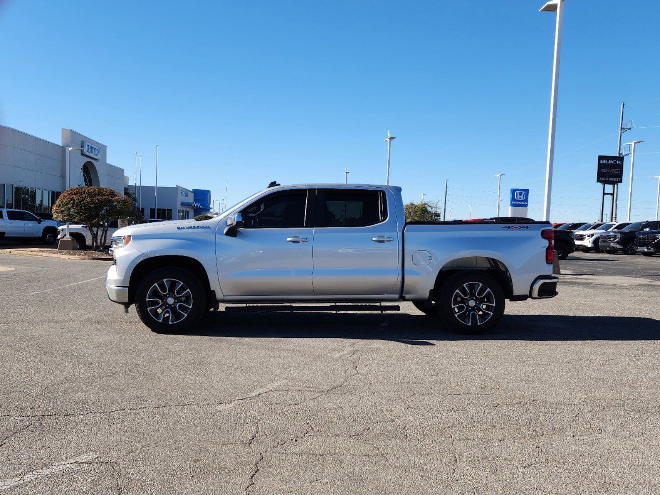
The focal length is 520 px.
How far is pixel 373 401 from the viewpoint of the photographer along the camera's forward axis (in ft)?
14.3

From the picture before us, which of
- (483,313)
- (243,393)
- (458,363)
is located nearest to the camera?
(243,393)

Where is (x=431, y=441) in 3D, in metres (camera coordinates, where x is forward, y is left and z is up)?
(3.57, -0.69, -1.33)

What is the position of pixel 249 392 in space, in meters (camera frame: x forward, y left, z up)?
(4.57, 0.70, -1.27)

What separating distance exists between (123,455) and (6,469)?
647 millimetres

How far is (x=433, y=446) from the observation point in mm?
3496

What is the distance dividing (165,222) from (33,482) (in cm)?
490

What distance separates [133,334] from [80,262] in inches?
560

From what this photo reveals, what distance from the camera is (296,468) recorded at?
10.4 feet

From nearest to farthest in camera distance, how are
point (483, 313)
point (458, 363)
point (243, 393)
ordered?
1. point (243, 393)
2. point (458, 363)
3. point (483, 313)

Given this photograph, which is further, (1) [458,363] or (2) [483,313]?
(2) [483,313]

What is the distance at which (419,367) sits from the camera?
5.47 m

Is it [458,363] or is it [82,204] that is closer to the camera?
[458,363]

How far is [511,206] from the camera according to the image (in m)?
26.9

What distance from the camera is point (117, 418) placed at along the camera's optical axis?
3.91 meters

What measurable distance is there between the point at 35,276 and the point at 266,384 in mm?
11703

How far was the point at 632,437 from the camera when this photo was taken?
3.70m

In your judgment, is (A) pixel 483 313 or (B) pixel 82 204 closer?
(A) pixel 483 313

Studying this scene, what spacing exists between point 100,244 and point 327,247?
21316 millimetres

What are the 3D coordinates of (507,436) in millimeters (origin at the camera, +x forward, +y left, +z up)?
(3682, -1244, -1327)

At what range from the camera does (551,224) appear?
7.45 m

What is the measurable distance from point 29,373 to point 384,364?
3.52 m

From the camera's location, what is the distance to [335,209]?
24.0 feet
